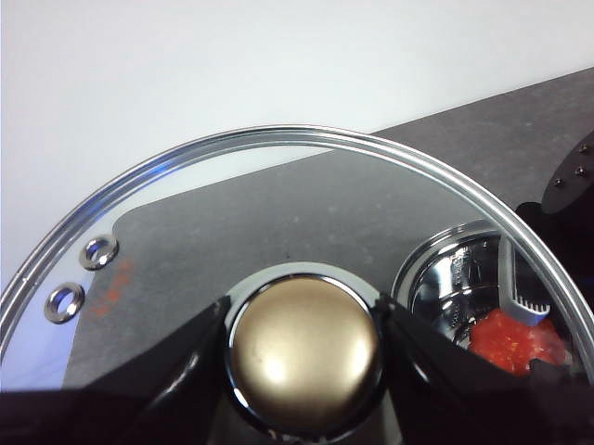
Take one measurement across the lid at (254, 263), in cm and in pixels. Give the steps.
True size ≈ 21.9 cm
Edge pixels: (24, 263), (559, 263)
Size in the image = 559 − 24 = 535 px
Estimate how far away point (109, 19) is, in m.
0.644
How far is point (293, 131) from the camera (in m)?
0.197
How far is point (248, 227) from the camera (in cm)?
73.6
